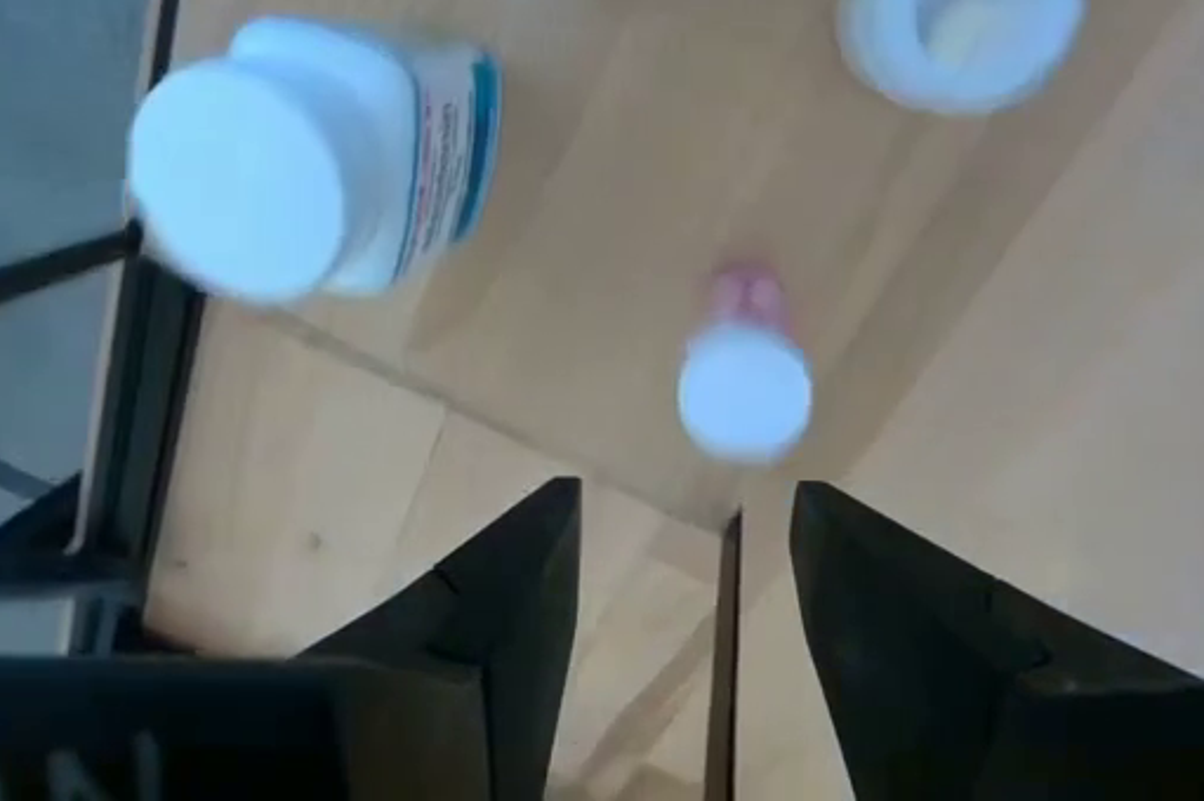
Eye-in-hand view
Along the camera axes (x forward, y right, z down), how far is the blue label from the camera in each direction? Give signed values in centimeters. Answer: (16.5, -3.8, -4.9)
